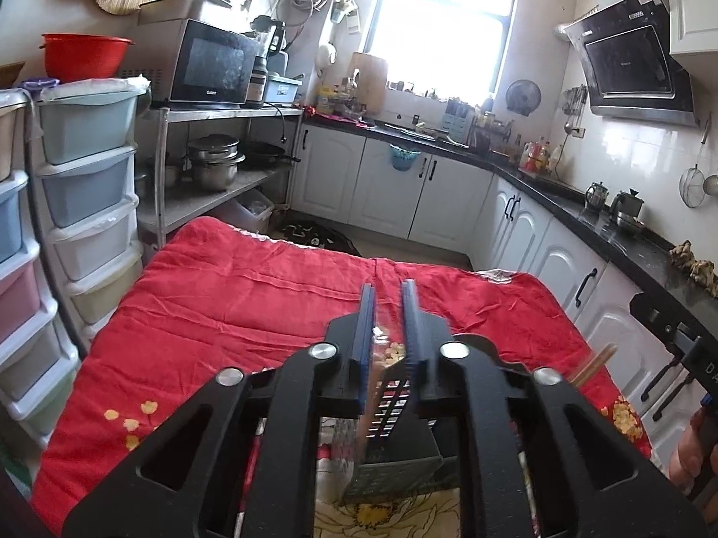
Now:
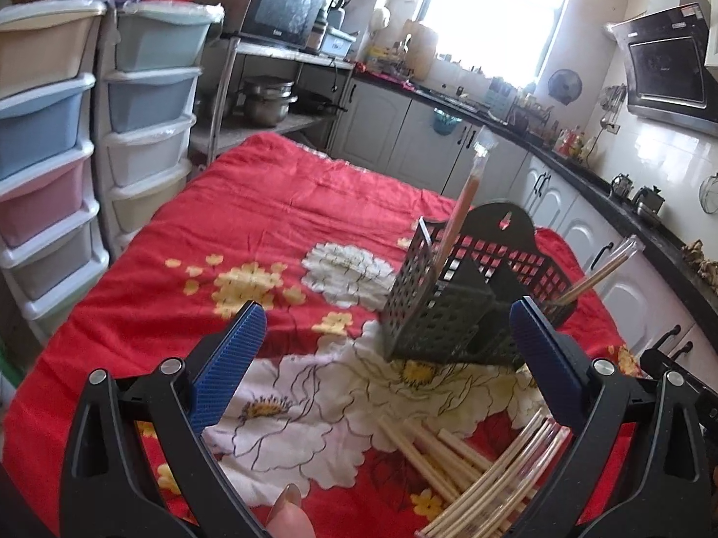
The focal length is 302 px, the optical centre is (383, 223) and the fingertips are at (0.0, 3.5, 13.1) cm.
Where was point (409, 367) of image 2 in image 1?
[363, 511]
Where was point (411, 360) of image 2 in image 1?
[364, 503]
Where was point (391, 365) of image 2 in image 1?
[342, 512]
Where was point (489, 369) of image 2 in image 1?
[456, 492]
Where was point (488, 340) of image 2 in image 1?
[449, 472]
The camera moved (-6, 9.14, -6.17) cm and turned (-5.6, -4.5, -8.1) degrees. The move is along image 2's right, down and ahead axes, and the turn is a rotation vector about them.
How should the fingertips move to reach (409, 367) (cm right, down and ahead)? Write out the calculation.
Match in image 1: (363, 511)
Lens distortion: too large to triangulate
Depth by eye ≈ 25.3 cm
Right of the camera ≈ 2.5 cm
Down from the camera ≈ 13.1 cm
From the fingertips = (right, down, depth) − fingertips = (2.5, 13.1, 25.3) − (0.0, 3.5, 13.1) = (2.5, 9.6, 12.2) cm
If I closed now, would that point be between the fingertips? no
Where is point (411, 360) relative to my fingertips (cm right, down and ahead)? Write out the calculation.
Match in image 1: (364, 503)
Lens distortion: too large to triangulate
Depth by eye ≈ 26.1 cm
Right of the camera ≈ 2.7 cm
Down from the camera ≈ 12.8 cm
From the fingertips = (right, down, depth) − fingertips = (2.7, 12.8, 26.1) − (0.0, 3.5, 13.1) = (2.7, 9.3, 13.0) cm
If I closed now, would that point be between the fingertips? no
